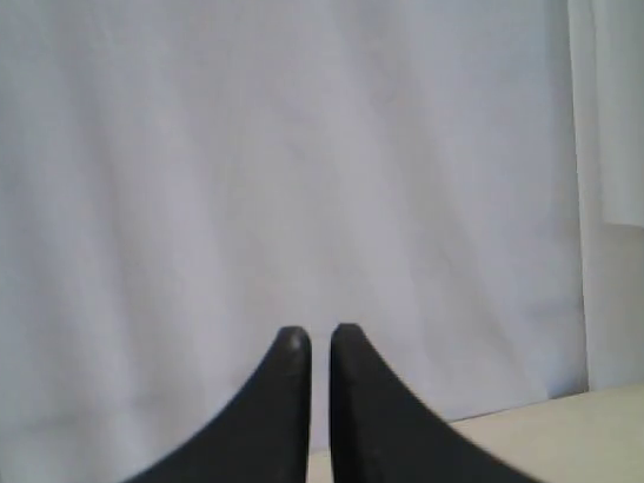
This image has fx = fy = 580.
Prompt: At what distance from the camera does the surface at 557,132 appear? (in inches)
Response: Roughly 27.3 inches.

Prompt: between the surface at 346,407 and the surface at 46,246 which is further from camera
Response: My answer is the surface at 46,246.

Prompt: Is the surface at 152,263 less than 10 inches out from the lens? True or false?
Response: false

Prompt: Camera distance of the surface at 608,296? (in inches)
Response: I'd estimate 28.2 inches.

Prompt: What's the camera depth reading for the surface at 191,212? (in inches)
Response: It's roughly 26.3 inches from the lens.

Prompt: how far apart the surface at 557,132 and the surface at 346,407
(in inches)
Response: That's roughly 26.8 inches.

